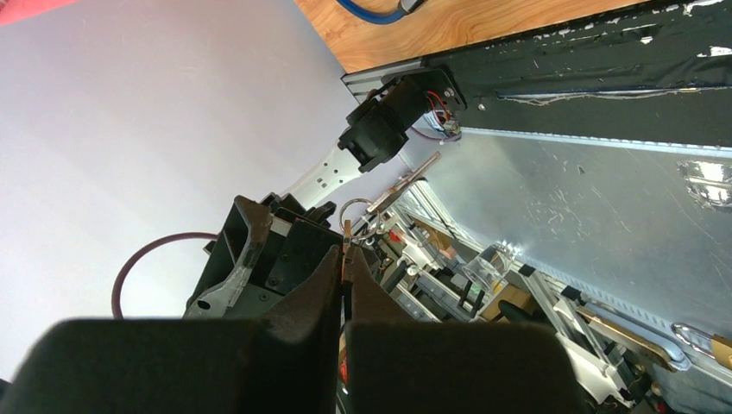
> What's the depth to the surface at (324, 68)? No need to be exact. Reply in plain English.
In camera coordinates, the surface at (324, 68) has a depth of 82 cm.
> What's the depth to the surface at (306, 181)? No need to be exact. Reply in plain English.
In camera coordinates, the surface at (306, 181) has a depth of 57 cm.
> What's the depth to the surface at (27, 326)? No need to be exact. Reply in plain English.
In camera coordinates, the surface at (27, 326) has a depth of 73 cm.
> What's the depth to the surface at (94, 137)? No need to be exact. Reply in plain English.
In camera coordinates, the surface at (94, 137) has a depth of 70 cm.
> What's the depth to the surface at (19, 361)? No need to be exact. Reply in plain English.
In camera coordinates, the surface at (19, 361) has a depth of 74 cm.
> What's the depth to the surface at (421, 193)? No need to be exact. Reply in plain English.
In camera coordinates, the surface at (421, 193) has a depth of 105 cm.
